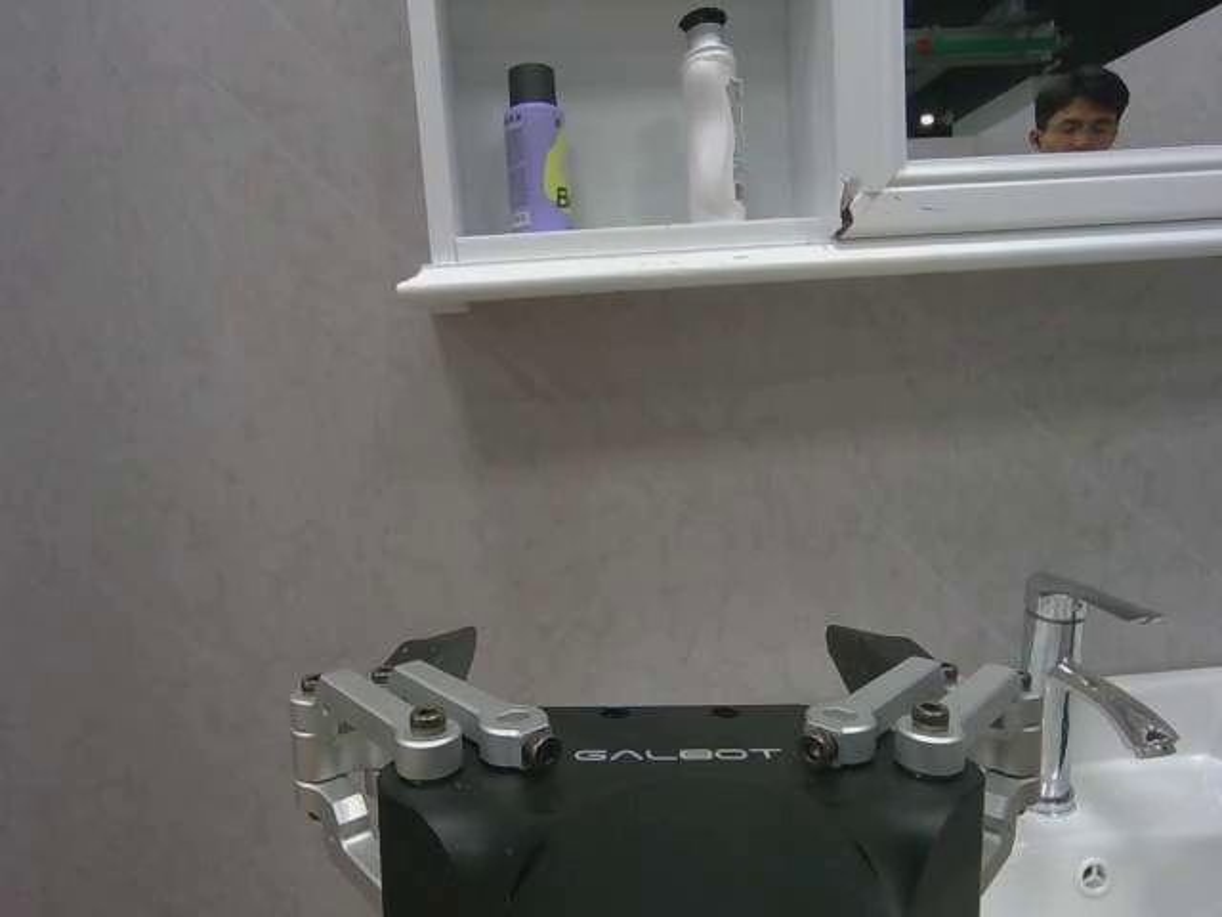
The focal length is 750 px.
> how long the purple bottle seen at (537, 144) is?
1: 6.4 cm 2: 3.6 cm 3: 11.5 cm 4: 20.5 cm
3
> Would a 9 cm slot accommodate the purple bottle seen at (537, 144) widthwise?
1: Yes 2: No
1
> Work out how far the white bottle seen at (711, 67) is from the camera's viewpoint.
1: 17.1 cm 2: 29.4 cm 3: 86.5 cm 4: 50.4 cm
4
